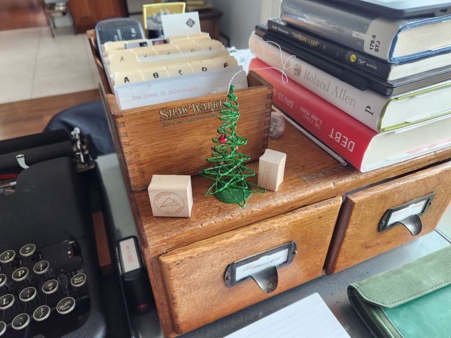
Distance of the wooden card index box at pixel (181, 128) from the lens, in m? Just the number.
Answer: 0.372
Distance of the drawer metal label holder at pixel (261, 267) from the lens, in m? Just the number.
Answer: 0.391
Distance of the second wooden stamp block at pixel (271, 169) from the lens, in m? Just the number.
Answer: 0.376
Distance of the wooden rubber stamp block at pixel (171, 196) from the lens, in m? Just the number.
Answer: 0.347
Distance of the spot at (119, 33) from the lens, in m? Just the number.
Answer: 0.527
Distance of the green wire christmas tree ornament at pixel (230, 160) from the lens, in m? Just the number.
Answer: 0.381
